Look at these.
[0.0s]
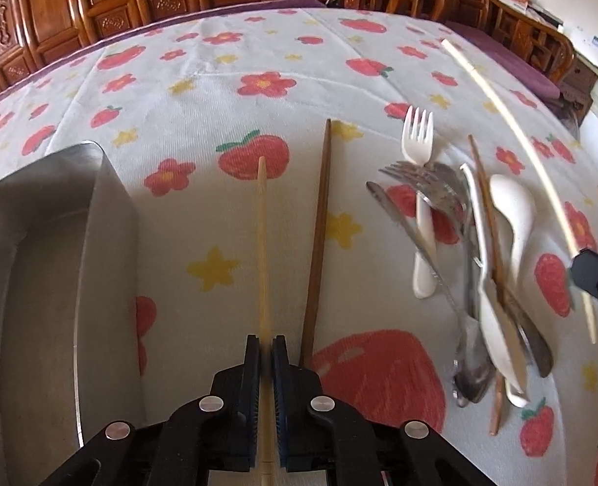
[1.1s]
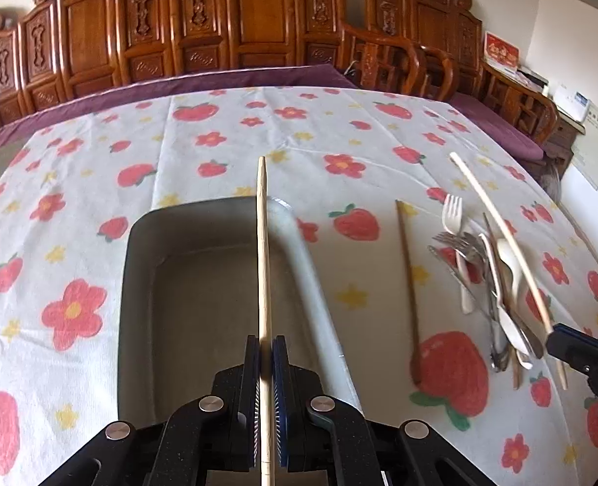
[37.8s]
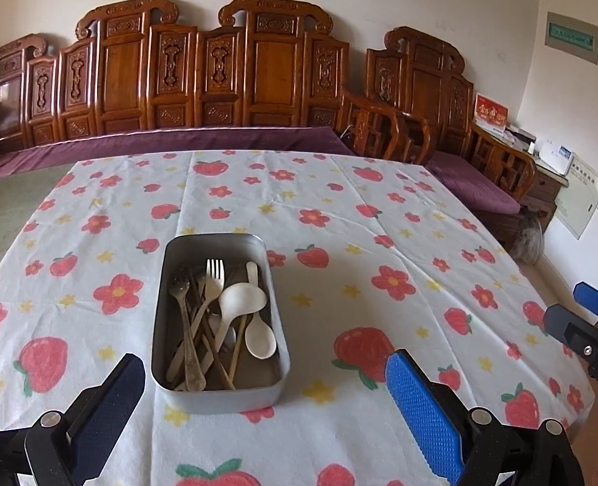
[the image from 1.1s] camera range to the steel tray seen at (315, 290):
18.3 cm.
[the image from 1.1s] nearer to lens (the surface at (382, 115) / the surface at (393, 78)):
The surface at (382, 115).
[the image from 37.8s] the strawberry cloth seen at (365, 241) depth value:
50.3 cm.
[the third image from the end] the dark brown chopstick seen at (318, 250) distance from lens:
16.3 cm.
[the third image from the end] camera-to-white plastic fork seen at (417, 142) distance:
21.0 cm.
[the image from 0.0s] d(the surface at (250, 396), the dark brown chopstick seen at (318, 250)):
9.5 cm.
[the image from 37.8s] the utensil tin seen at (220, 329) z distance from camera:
29.9 cm.
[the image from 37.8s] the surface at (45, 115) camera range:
100.3 cm.
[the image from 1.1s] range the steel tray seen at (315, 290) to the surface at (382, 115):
46.5 cm.
